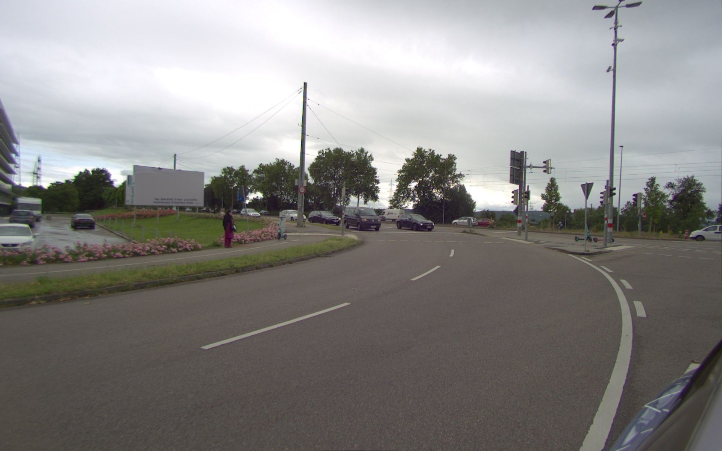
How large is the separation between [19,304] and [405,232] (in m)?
25.1

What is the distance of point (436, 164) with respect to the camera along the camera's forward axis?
69.1 metres

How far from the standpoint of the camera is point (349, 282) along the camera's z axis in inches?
355

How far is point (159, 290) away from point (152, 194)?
4489 cm

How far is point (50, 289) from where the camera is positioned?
730 cm

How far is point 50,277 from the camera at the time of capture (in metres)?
8.12

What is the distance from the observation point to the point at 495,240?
75.8ft

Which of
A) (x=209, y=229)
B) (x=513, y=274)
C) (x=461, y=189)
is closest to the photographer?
(x=513, y=274)

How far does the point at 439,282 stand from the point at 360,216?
22474 mm

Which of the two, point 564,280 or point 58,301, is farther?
point 564,280

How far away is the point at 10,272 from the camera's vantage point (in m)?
9.30

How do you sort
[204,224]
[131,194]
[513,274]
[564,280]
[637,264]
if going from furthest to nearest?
[131,194]
[204,224]
[637,264]
[513,274]
[564,280]

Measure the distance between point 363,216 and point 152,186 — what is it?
3090 centimetres

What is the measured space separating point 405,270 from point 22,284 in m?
8.97

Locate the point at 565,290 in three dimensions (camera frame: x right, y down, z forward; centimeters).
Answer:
(458, 145, 815)

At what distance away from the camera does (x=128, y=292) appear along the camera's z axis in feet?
25.9

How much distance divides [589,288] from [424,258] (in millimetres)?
5960

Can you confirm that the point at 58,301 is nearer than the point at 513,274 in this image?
Yes

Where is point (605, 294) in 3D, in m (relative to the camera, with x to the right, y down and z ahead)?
(5.21, 1.46, 7.78)

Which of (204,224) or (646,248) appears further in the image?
(204,224)

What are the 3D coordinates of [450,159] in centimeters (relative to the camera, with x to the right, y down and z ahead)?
(1781, -1128, 7066)

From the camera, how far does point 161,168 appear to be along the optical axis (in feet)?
157

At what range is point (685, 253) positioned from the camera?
16.4m
